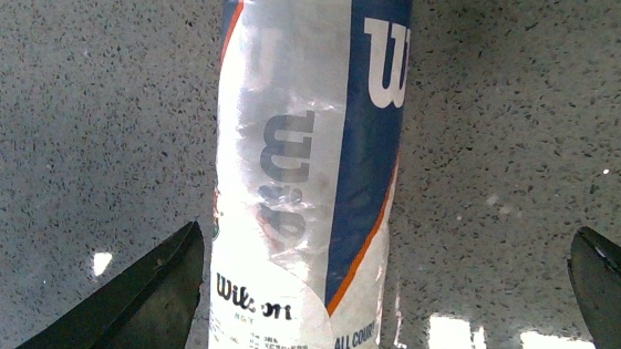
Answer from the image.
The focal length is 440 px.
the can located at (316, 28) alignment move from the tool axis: left 1.6 cm, then up 3.1 cm
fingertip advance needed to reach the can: 5.8 cm
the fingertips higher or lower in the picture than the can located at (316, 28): lower
